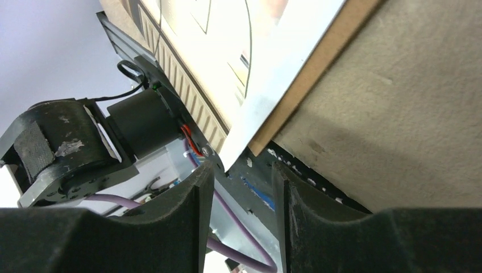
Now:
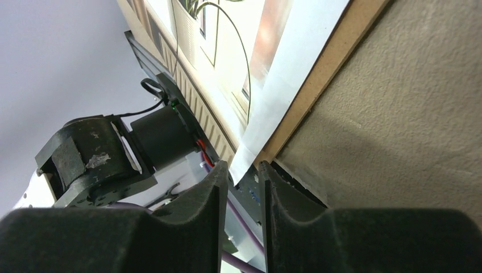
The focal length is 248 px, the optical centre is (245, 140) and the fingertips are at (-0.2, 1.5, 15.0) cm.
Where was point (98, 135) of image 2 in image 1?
[68, 120]
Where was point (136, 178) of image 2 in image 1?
[115, 167]
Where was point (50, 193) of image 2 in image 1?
[15, 186]
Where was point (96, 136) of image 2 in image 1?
[67, 120]
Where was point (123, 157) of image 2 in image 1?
[98, 143]
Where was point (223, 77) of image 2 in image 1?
[216, 44]
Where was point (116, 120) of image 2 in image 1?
[90, 105]
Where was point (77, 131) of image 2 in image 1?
[42, 115]
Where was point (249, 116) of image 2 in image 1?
[248, 88]
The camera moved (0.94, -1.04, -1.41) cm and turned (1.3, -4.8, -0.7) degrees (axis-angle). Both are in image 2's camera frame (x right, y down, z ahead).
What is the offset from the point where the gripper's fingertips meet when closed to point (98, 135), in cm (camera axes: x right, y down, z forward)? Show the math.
Match in image 1: (68, 120)
Lens distortion: small, but the parallax is too slight for a reliable depth
Estimated depth ≈ 23.5 cm
Right of the camera ≈ -14.2 cm
Down from the camera ≈ -0.5 cm
Offset = (right, down, depth) - fingertips = (-14.2, -0.5, 23.5) - (-0.2, 1.5, 15.0) = (-14.0, -2.0, 8.5) cm
If I closed now, would that point be between the fingertips? no
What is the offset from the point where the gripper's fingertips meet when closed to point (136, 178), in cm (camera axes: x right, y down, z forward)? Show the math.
Match in image 1: (115, 167)
Lens distortion: small
Corrected for the turn = (115, 167) rotated by (-1.3, 4.8, 0.7) degrees = (140, 170)
Disparity in y = 170 - 178 = -8 px, too small to triangulate
Estimated depth ≈ 24.4 cm
Right of the camera = (x - centre x) * depth / focal length = (136 - 245) * 24.4 / 248 = -10.7 cm
Down from the camera = (y - centre y) * depth / focal length = (178 - 140) * 24.4 / 248 = 3.7 cm
Offset = (right, down, depth) - fingertips = (-10.7, 3.7, 24.4) - (-0.2, 1.5, 15.0) = (-10.5, 2.2, 9.4) cm
If I closed now, would that point be between the fingertips? no
